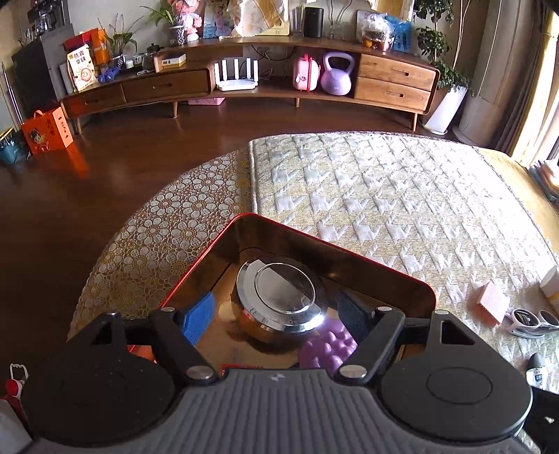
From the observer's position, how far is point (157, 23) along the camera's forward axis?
114.6cm

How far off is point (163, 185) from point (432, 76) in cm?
161.8

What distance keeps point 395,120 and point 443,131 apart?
38.3 cm

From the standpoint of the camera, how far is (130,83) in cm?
122.6

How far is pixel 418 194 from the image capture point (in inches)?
13.43

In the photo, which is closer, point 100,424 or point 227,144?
point 100,424

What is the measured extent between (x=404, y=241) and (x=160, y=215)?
303mm

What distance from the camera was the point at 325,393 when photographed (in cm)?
5.2

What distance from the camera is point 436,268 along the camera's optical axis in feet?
0.862

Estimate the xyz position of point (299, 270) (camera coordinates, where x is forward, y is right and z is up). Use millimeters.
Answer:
(206, 18, -29)

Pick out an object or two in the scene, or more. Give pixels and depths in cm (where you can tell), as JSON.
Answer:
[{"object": "long wooden cabinet", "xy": [168, 87], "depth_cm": 129.0}, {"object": "pink card box", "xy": [493, 302], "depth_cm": 21.8}, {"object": "orange box", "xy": [47, 131]}, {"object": "open red tin", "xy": [278, 227], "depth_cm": 22.0}, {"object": "shiny round metal container", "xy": [283, 297], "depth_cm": 18.9}, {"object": "purple spiky toy", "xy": [328, 344], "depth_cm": 16.2}]

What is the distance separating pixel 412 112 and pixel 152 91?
5.299 ft

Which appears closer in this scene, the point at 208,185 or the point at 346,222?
the point at 346,222

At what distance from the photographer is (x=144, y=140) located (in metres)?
1.352

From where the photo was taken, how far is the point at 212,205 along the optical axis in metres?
0.324

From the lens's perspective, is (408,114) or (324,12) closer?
(324,12)

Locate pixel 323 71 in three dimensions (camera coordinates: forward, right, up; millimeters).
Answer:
(1296, 273, 936)

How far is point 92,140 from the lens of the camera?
4.583 ft
